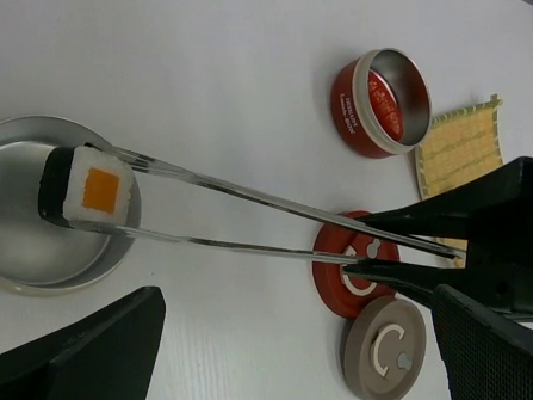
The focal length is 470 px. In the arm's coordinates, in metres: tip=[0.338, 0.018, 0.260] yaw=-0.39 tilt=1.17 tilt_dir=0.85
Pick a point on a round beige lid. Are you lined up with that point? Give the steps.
Round beige lid: pixel (385, 344)
Spot straight below the gripper: (97, 312)
Offset right in the image ~ 0.285 m
Offset up in the image ~ -0.029 m
Image right, in the arm's axes = (cos(yaw), sin(yaw)) = (cos(-0.39), sin(-0.39)) = (0.925, -0.380)
Image up, in the arm's axes = (-sin(yaw), cos(yaw)) = (0.380, 0.925)
Move = offset right * image right + offset up * image up = 0.285 * (0.925, -0.380) + (-0.029) * (0.380, 0.925) = (0.253, -0.135) m
Target = tip + move = (0.338, 0.018) + (0.253, -0.135) = (0.591, -0.117) m
Length of the move = sqrt(0.253**2 + (-0.135)**2) = 0.287 m
Lined up (within 0.02 m)? 0.287 >= 0.02, so no
